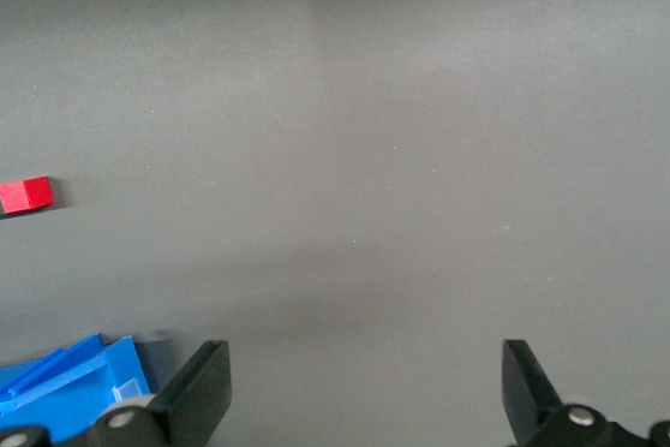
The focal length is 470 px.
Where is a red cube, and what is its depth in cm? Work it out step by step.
Location: (24, 195)
Opposite edges: (23, 180), (29, 211)
Size in the image = √((29 - 23)² + (211 - 180)²) = 32 px
Physical size ≈ 3.8 cm
Depth = focal length · physical size / size in the image = 470 · 3.8 / 32 = 55.8 cm
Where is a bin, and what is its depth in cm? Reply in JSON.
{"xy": [66, 377], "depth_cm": 52.3}
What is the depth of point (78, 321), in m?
0.62
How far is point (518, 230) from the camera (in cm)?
57.6
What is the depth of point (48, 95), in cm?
56.2
